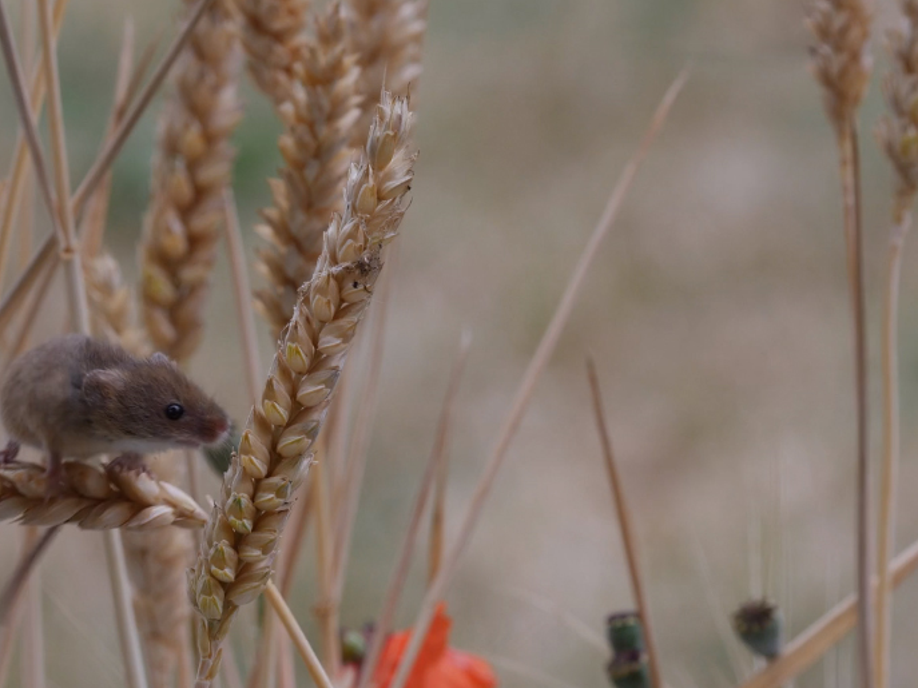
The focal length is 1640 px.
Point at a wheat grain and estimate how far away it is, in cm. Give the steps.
Pixel: (302, 384)
Edge pixels: (202, 680), (406, 103)
Size in pixels = √((406 − 202)² + (680 − 103)²) = 612 px
True size ≈ 10.4 cm
Distance from the camera = focal length × true size ÷ size in pixels = 1640 × 10.4 ÷ 612 = 27.9 cm
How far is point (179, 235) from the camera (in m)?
0.421
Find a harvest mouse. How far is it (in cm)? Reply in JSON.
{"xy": [95, 414], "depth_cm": 34.4}
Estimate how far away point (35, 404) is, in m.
0.354
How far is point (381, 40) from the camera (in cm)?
41.7
